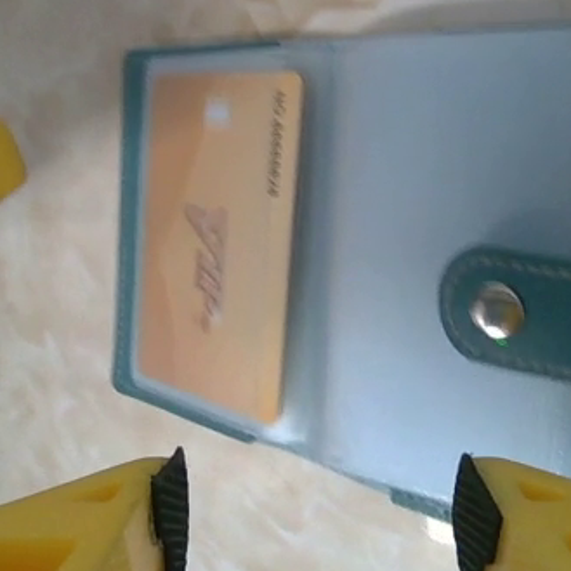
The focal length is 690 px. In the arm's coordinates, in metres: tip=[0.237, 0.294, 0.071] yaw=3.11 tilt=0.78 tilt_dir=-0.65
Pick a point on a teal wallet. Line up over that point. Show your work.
Teal wallet: pixel (511, 290)
Going straight down, the gripper lands at: (490, 402)
Gap right in the picture ≈ 0.009 m
Gap up in the picture ≈ 0.024 m
Picture right, in the arm's axes = (cos(yaw), sin(yaw)) = (cos(3.11), sin(3.11)) = (-1.000, 0.032)
Picture up, in the arm's axes = (-sin(yaw), cos(yaw)) = (-0.032, -1.000)
Move = gap right × picture right + gap up × picture up = 0.009 × (-1.000, 0.032) + 0.024 × (-0.032, -1.000) = (-0.010, -0.024) m
Target = tip + move = (0.237, 0.294) + (-0.010, -0.024) = (0.227, 0.270) m
Length of the move = √((-0.010)² + (-0.024)²) = 0.026 m
Lined up already (within 0.02 m)? 0.026 ≥ 0.02, so no
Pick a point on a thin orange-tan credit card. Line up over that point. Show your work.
Thin orange-tan credit card: pixel (221, 155)
Going straight down, the gripper lands at: (490, 402)
Gap right in the picture ≈ -0.071 m
Gap up in the picture ≈ 0.053 m
Picture right, in the arm's axes = (cos(yaw), sin(yaw)) = (cos(3.11), sin(3.11)) = (-1.000, 0.032)
Picture up, in the arm's axes = (-sin(yaw), cos(yaw)) = (-0.032, -1.000)
Move = gap right × picture right + gap up × picture up = -0.071 × (-1.000, 0.032) + 0.053 × (-0.032, -1.000) = (0.069, -0.055) m
Target = tip + move = (0.237, 0.294) + (0.069, -0.055) = (0.306, 0.239) m
Length of the move = √(0.069² + (-0.055)²) = 0.088 m
Lined up already (within 0.02 m)? 0.088 ≥ 0.02, so no
